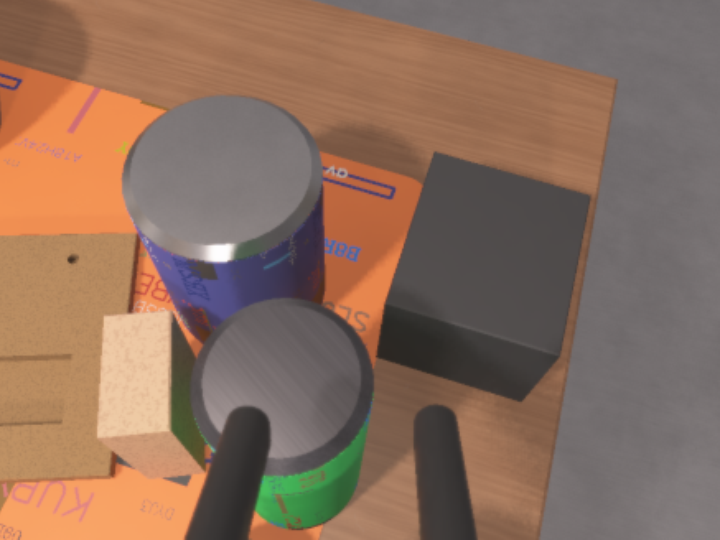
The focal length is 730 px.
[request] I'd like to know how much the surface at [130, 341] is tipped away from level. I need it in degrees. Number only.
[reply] 0
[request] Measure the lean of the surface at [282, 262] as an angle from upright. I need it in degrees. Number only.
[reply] 0
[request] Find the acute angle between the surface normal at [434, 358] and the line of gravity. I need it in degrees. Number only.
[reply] 90
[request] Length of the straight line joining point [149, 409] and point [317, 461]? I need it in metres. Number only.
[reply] 0.084
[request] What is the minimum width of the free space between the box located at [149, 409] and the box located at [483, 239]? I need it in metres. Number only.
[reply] 0.081
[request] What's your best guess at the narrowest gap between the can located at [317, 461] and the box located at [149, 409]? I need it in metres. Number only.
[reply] 0.015
